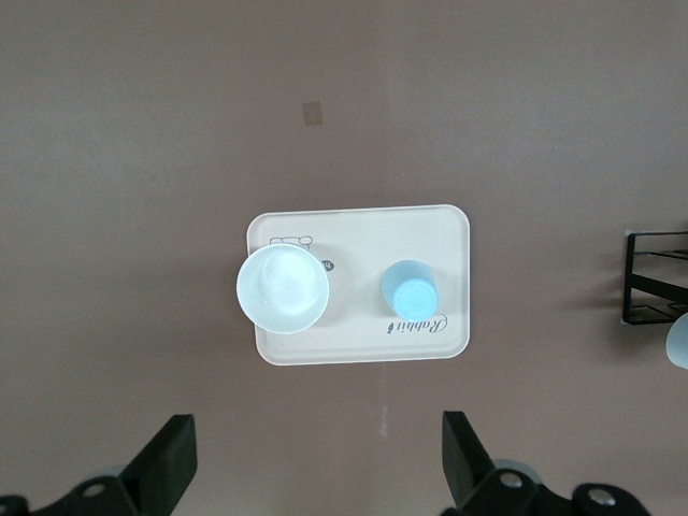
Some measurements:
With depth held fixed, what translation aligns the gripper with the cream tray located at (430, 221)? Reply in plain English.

For the TCP to aim directly at the cream tray located at (430, 221), the required in-plane correction is 12.4 cm right and 8.2 cm up.

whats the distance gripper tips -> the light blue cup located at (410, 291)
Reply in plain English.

The light blue cup located at (410, 291) lies roughly 35.0 cm from the fingertips.

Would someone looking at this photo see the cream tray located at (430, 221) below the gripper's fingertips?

No.

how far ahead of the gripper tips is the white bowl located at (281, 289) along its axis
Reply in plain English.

The approach-axis offset between the TCP and the white bowl located at (281, 289) is 41.3 cm.

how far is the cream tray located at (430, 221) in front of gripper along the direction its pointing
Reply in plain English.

To be level with the cream tray located at (430, 221), the gripper must still advance 41.8 cm.

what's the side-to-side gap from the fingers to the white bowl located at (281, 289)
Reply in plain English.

The side offset from the fingertips to the white bowl located at (281, 289) works out to 8.2 cm left.

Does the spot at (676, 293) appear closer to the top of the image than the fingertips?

Yes.

